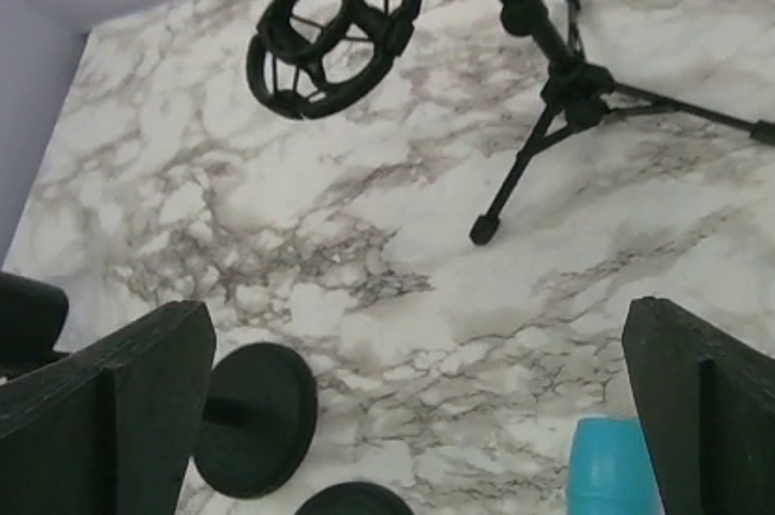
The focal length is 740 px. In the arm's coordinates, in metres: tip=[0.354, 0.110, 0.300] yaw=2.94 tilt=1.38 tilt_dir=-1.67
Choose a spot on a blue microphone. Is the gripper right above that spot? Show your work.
Blue microphone: pixel (611, 476)
Where the gripper would land: (707, 486)
Gap right in the image ≈ -0.036 m
Gap up in the image ≈ 0.002 m
Image right, in the arm's axes = (cos(yaw), sin(yaw)) = (cos(2.94), sin(2.94)) = (-0.980, 0.200)
Image up, in the arm's axes = (-sin(yaw), cos(yaw)) = (-0.200, -0.980)
Move = gap right * image right + gap up * image up = -0.036 * (-0.980, 0.200) + 0.002 * (-0.200, -0.980) = (0.035, -0.009) m
Goal = tip + move = (0.354, 0.110) + (0.035, -0.009) = (0.389, 0.101) m
Distance to move = sqrt(0.035^2 + (-0.009)^2) = 0.036 m
Lined up (within 0.02 m)? 0.036 >= 0.02, so no
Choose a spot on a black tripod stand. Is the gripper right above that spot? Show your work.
Black tripod stand: pixel (295, 40)
Where the gripper would land: (707, 486)
Gap right in the image ≈ -0.116 m
Gap up in the image ≈ 0.185 m
Image right, in the arm's axes = (cos(yaw), sin(yaw)) = (cos(2.94), sin(2.94)) = (-0.980, 0.200)
Image up, in the arm's axes = (-sin(yaw), cos(yaw)) = (-0.200, -0.980)
Move = gap right * image right + gap up * image up = -0.116 * (-0.980, 0.200) + 0.185 * (-0.200, -0.980) = (0.077, -0.204) m
Goal = tip + move = (0.354, 0.110) + (0.077, -0.204) = (0.431, -0.094) m
Distance to move = sqrt(0.077^2 + (-0.204)^2) = 0.218 m
Lined up (within 0.02 m)? 0.218 >= 0.02, so no
